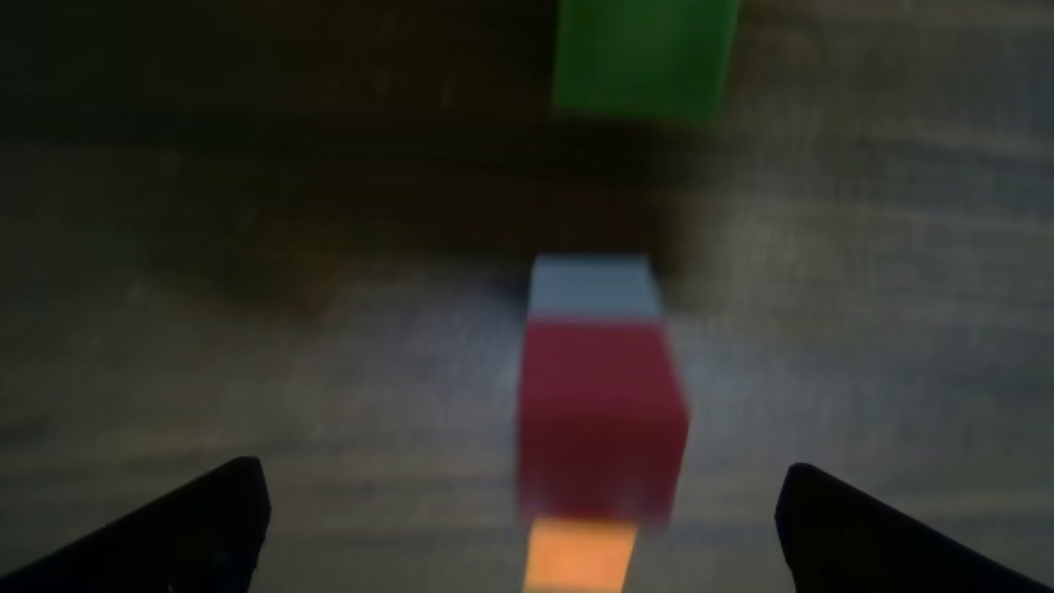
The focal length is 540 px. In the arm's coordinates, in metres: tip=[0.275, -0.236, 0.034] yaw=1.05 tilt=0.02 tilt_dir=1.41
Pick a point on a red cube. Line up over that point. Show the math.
Red cube: pixel (601, 414)
Going straight down, the gripper lands at: (524, 360)
Error right in the picture ≈ 0.013 m
Error up in the picture ≈ 0.026 m (measured parallel to the ground, though from here the point appears below the landing spot)
Picture right, in the arm's axes = (cos(yaw), sin(yaw)) = (cos(1.05), sin(1.05)) = (0.498, 0.867)
Picture up, in the arm's axes = (-sin(yaw), cos(yaw)) = (-0.867, 0.498)
Move = error right × picture right + error up × picture up = 0.013 × (0.498, 0.867) + 0.026 × (-0.867, 0.498) = (-0.016, 0.024) m
Target = tip + move = (0.275, -0.236) + (-0.016, 0.024) = (0.259, -0.212) m
Length of the move = √((-0.016)² + 0.024²) = 0.029 m
Lined up already (within 0.02 m)? 0.029 ≥ 0.02, so no
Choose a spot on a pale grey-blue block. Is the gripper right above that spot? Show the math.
Pale grey-blue block: pixel (593, 285)
Going straight down, the gripper lands at: (524, 360)
Error right in the picture ≈ 0.015 m
Error up in the picture ≈ 0.028 m
Picture right, in the arm's axes = (cos(yaw), sin(yaw)) = (cos(1.05), sin(1.05)) = (0.498, 0.867)
Picture up, in the arm's axes = (-sin(yaw), cos(yaw)) = (-0.867, 0.498)
Move = error right × picture right + error up × picture up = 0.015 × (0.498, 0.867) + 0.028 × (-0.867, 0.498) = (-0.017, 0.027) m
Target = tip + move = (0.275, -0.236) + (-0.017, 0.027) = (0.258, -0.209) m
Length of the move = √((-0.017)² + 0.027²) = 0.032 m
Lined up (within 0.02 m)? 0.032 ≥ 0.02, so no
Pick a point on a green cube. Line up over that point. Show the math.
Green cube: pixel (643, 58)
Going straight down, the gripper lands at: (524, 360)
Error right in the picture ≈ 0.019 m
Error up in the picture ≈ 0.071 m
Picture right, in the arm's axes = (cos(yaw), sin(yaw)) = (cos(1.05), sin(1.05)) = (0.498, 0.867)
Picture up, in the arm's axes = (-sin(yaw), cos(yaw)) = (-0.867, 0.498)
Move = error right × picture right + error up × picture up = 0.019 × (0.498, 0.867) + 0.071 × (-0.867, 0.498) = (-0.052, 0.052) m
Target = tip + move = (0.275, -0.236) + (-0.052, 0.052) = (0.223, -0.184) m
Length of the move = √((-0.052)² + 0.052²) = 0.074 m
Lined up already (within 0.02 m)? 0.074 ≥ 0.02, so no
